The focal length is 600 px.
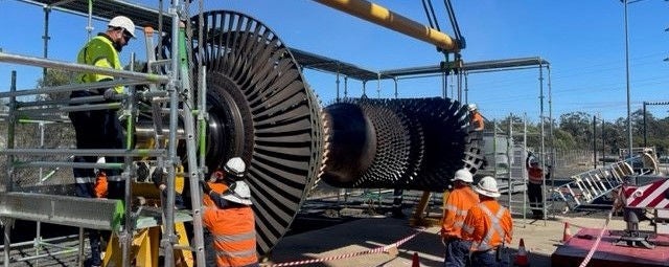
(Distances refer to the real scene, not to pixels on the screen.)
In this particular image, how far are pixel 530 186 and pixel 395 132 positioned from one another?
6.85m

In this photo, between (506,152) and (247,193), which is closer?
(247,193)

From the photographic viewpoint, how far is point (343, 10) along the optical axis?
8.14 metres

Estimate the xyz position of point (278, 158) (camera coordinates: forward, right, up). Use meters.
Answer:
(5.33, -0.49, -0.22)

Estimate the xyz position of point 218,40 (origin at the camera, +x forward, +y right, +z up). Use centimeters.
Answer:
(568, -108, 87)

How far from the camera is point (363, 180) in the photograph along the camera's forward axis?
27.9 ft

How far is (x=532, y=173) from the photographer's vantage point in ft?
47.4

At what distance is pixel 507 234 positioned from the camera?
6.03 metres

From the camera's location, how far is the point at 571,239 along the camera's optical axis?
881 centimetres

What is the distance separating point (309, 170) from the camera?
5.28 meters

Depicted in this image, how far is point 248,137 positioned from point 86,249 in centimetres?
432

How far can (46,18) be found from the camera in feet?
26.7

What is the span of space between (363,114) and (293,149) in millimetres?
3120

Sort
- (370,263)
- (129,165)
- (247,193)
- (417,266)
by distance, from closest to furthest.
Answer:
(129,165) < (247,193) < (417,266) < (370,263)

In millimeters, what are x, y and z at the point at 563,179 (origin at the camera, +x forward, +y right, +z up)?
(26328, 9990, -2003)

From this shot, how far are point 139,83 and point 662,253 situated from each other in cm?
683

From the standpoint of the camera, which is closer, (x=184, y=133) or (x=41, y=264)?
(x=184, y=133)

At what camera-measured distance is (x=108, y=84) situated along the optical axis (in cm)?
369

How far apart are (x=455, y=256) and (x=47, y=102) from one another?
4.16 m

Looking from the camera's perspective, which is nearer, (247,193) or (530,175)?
(247,193)

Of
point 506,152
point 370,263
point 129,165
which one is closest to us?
point 129,165

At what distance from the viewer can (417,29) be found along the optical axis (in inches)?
398

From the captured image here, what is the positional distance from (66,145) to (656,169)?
10.8m
